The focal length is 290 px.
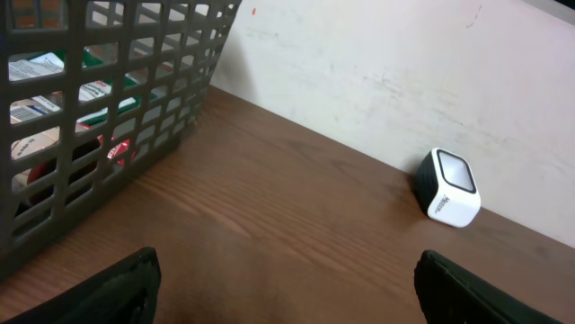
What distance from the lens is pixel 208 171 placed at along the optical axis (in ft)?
1.26

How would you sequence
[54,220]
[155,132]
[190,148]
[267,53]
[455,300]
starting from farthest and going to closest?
[267,53]
[190,148]
[155,132]
[54,220]
[455,300]

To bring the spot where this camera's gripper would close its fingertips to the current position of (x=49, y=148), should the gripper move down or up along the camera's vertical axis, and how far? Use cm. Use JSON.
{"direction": "up", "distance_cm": 4.2}

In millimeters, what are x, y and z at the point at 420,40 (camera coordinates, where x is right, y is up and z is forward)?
(231, 216, 513)

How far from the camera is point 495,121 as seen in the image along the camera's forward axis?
1.807 feet

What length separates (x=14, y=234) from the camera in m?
0.19

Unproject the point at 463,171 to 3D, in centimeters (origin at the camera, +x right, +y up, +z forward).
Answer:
(31.8, -1.6, 53.1)

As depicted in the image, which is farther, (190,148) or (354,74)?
(354,74)

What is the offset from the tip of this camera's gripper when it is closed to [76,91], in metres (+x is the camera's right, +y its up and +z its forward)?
(-0.117, 0.073, 0.064)

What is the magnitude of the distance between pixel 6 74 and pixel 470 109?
0.63 metres

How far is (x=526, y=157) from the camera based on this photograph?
572 millimetres

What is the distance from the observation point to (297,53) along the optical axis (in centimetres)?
56.1

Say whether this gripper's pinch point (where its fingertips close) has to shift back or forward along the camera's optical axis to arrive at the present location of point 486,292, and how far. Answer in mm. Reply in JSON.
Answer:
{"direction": "back", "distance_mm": 29}

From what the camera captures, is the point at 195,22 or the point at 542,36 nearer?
the point at 195,22

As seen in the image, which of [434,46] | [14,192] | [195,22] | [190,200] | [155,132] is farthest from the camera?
[434,46]

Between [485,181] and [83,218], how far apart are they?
2.276 ft

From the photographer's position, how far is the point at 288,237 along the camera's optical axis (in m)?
0.34

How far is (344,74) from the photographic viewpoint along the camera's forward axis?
562 millimetres

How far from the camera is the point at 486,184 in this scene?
61.1 centimetres

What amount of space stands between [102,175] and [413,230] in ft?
1.38

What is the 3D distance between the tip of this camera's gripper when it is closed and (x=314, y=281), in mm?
229

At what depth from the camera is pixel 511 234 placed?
0.58 m

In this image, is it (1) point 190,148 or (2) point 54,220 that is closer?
(2) point 54,220

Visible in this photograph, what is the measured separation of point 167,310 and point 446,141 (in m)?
0.57

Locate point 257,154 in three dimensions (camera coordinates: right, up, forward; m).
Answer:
(-0.051, 0.013, 0.463)

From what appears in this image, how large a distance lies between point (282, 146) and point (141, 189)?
0.26m

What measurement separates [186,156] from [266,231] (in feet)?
0.51
